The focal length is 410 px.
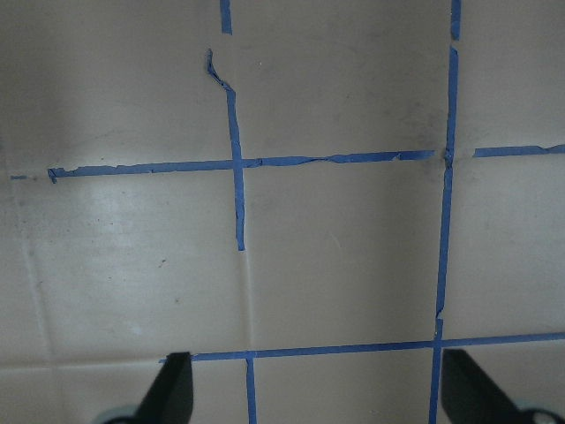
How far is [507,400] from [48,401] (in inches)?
22.83

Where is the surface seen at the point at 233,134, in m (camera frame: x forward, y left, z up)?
(0.446, 0.055, 0.084)

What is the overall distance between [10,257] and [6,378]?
16.5 cm

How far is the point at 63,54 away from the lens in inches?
16.56

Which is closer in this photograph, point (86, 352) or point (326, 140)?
point (326, 140)

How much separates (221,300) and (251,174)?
15.8 cm

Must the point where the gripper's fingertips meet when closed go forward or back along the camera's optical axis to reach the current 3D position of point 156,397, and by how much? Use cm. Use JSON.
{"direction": "back", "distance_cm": 4.5}

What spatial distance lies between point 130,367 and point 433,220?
412mm

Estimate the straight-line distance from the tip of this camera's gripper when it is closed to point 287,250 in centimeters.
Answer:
32.1

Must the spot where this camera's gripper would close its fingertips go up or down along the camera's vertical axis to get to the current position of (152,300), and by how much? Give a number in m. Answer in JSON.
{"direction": "down", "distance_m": 0.049}

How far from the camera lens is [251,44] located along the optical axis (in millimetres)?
424

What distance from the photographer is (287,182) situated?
46.1 cm

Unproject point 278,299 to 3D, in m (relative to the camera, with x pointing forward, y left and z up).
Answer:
(0.496, 0.007, -0.105)

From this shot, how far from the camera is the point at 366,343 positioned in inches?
20.25

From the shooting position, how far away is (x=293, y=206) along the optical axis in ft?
1.535

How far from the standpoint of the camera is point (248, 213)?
1.536 ft

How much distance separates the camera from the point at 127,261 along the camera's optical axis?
478 mm

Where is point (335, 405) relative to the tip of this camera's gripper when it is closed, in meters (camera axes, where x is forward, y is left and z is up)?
(0.376, -0.056, -0.196)

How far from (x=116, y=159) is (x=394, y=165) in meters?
0.306

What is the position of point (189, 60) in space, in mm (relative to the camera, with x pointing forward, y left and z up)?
(426, 98, 157)

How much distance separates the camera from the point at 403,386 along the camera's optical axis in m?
0.532

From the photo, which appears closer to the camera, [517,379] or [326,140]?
[326,140]

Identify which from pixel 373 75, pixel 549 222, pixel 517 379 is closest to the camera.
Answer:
pixel 373 75

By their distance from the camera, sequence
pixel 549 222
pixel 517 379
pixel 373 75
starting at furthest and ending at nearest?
pixel 517 379, pixel 549 222, pixel 373 75

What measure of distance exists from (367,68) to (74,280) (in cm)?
41.0

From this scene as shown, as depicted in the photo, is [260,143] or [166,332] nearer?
[260,143]

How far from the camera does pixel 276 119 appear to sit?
1.455ft
